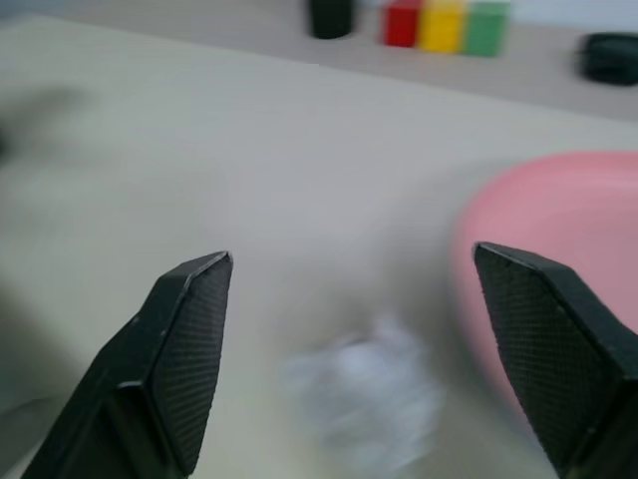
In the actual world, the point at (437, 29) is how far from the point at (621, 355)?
17.2 inches
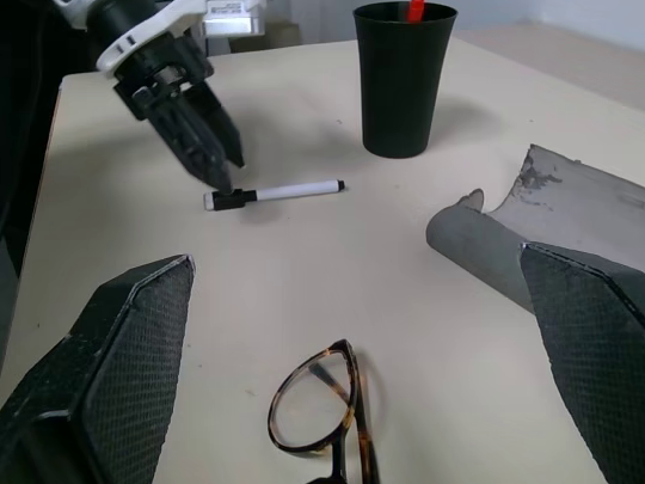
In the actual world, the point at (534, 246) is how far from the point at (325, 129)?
15.4 inches
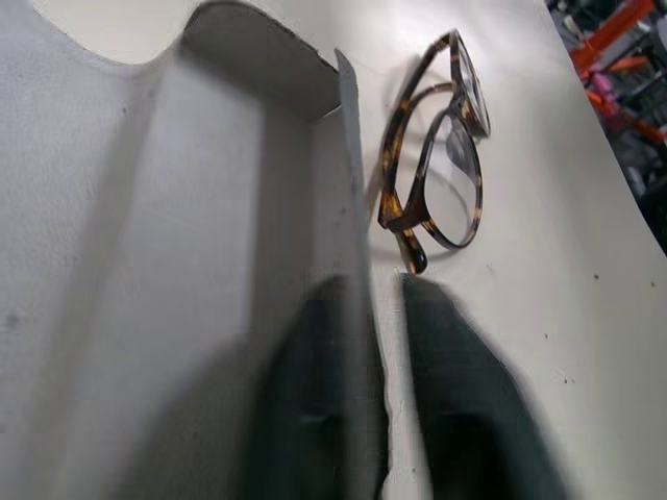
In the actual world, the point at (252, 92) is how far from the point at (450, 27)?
6.4 inches
